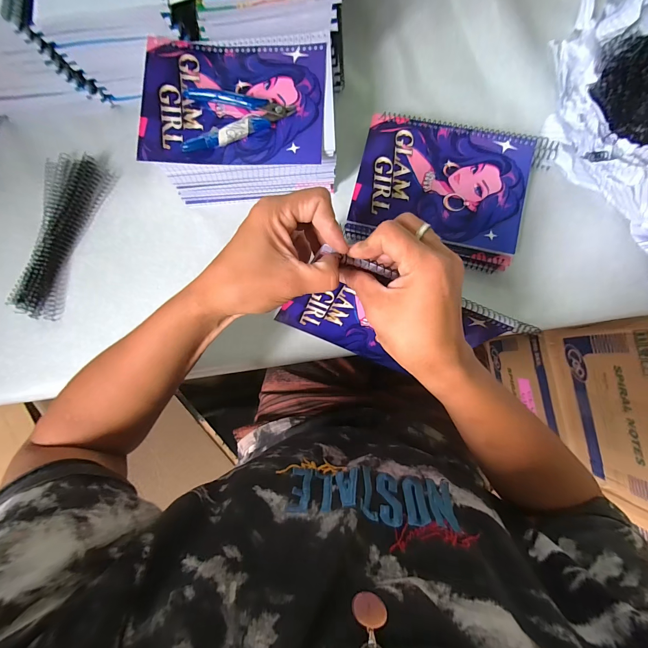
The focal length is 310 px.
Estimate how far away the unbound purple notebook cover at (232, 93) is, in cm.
33.5
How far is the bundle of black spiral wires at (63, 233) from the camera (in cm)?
40.2
